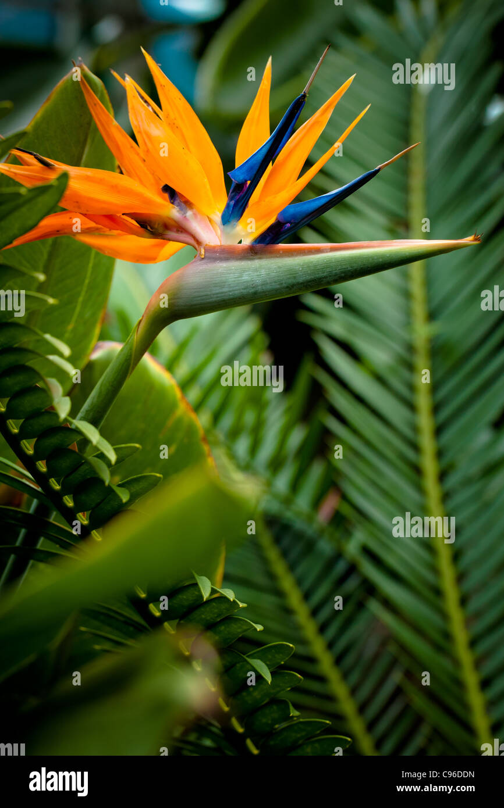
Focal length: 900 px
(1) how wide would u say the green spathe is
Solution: 0.027 m
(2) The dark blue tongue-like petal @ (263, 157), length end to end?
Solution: 0.109 m
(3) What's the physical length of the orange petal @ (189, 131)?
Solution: 0.097 m
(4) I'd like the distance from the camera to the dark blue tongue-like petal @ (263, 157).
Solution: 0.471 m
